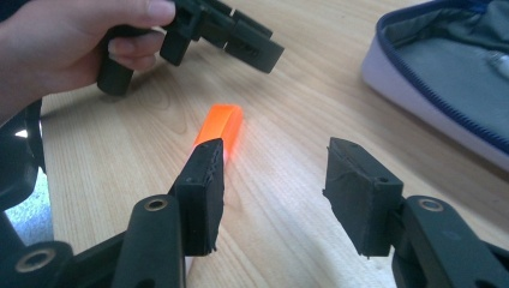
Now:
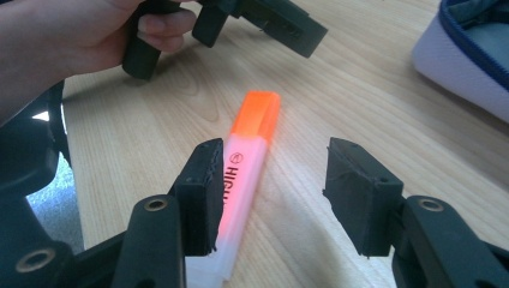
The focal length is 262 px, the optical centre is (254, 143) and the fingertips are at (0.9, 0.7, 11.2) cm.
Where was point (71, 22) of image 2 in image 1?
[44, 46]
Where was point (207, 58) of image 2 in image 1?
[179, 74]
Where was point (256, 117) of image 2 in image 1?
[219, 128]
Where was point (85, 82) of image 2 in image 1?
[63, 99]
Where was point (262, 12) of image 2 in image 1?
[220, 35]
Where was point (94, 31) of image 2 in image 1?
[66, 55]
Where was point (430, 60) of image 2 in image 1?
[374, 73]
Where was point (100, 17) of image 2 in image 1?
[70, 42]
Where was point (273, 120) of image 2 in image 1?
[235, 131]
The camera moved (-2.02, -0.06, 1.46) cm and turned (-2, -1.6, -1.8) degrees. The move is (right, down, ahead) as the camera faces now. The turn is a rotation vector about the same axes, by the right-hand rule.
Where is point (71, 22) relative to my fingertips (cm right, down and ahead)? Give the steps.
Same point in image 1: (44, 46)
Lens distortion: small
Without the rotation = (44, 46) rotated by (2, 1.6, 1.8) degrees = (56, 31)
Shift in x = 56 - 71 = -15 px
Pixels from centre = 56 - 254 = -198 px
Depth = (focal length * move right - pixels from centre * move ahead) / shift = (262 * (-2.02) - (-198) * 1.46) / (-15) = (-529.24 - (-289.08)) / (-15) = -240.16 / (-15) = 16.0 cm
Right of the camera ~ -11.3 cm
Down from the camera ~ -7.5 cm
From the fingertips = (right, down, depth) - fingertips = (-11.3, -7.5, 16.0) - (0.9, 0.7, 11.2) = (-12.2, -8.2, 4.8) cm
Between the fingers? no
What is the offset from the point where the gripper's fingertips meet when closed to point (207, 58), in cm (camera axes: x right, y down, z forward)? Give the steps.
Same point in image 1: (179, 74)
Lens distortion: small
Without the rotation = (179, 74) rotated by (2, 1.6, 1.8) degrees = (188, 62)
Shift in x = 188 - 207 = -19 px
Pixels from centre = 188 - 254 = -66 px
Depth = (focal length * move right - pixels from centre * move ahead) / shift = (262 * (-2.02) - (-66) * 1.46) / (-19) = (-529.24 - (-96.36)) / (-19) = -432.88 / (-19) = 22.8 cm
Right of the camera = (x - centre x) * depth / focal length = (207 - 254) * 22.8 / 262 = -4.1 cm
Down from the camera = (y - centre y) * depth / focal length = (58 - 143) * 22.8 / 262 = -7.4 cm
From the fingertips = (right, down, depth) - fingertips = (-4.1, -7.4, 22.8) - (0.9, 0.7, 11.2) = (-5.0, -8.1, 11.6) cm
Between the fingers? no
